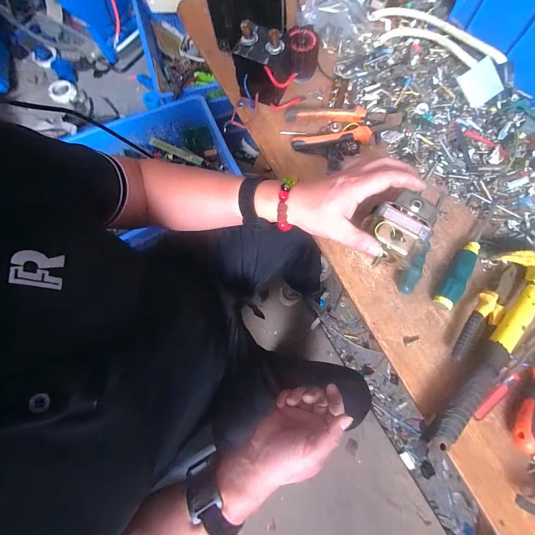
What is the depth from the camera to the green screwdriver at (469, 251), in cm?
40.5
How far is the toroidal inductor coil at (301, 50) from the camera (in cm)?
47.8
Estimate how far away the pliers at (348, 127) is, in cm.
46.0
